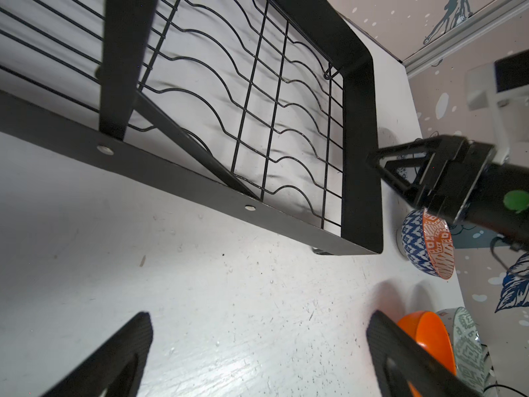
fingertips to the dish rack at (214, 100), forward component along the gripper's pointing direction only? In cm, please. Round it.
17

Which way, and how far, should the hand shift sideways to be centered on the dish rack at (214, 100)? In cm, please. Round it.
4 to the left

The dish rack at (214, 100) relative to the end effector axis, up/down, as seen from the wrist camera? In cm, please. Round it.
7 up

